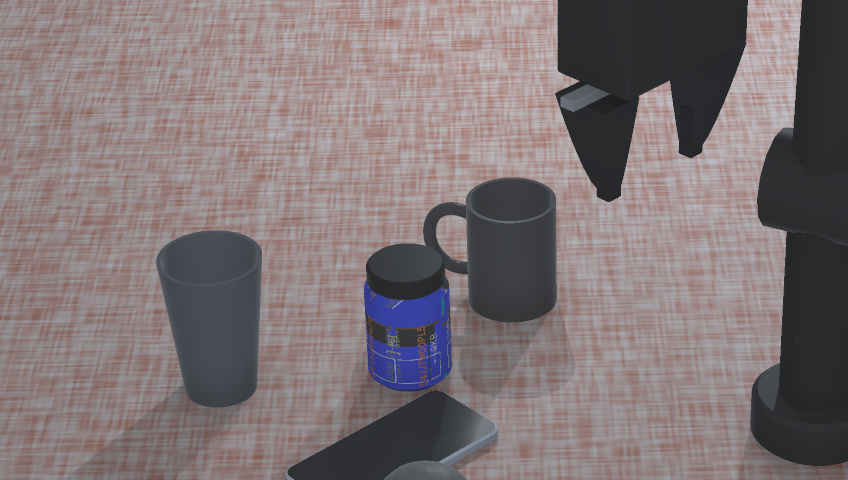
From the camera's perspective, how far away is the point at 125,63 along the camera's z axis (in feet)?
7.294

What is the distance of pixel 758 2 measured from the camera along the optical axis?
228.6 centimetres

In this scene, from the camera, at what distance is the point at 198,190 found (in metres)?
2.023

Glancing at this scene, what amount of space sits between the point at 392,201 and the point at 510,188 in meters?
0.171

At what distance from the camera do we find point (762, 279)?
187.7cm

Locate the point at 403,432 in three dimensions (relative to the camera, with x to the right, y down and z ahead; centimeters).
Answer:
(-1.4, 13.4, 170.9)

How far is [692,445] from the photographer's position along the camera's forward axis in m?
1.699

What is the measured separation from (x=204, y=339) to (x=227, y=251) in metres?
0.073

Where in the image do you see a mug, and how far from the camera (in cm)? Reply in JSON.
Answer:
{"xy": [505, 248], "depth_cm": 180.5}

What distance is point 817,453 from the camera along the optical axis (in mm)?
1664

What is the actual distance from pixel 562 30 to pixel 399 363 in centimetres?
54.5

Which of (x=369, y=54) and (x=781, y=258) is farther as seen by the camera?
(x=369, y=54)

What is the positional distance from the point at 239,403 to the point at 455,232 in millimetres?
277

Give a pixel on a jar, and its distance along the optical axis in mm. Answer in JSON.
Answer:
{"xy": [407, 317], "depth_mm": 1725}

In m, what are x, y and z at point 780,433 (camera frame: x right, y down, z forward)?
(0.243, 0.132, 1.668)

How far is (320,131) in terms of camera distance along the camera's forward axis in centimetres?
210.2

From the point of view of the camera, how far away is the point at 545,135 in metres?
2.082

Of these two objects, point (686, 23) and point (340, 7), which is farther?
point (340, 7)

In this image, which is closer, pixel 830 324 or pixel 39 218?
pixel 830 324
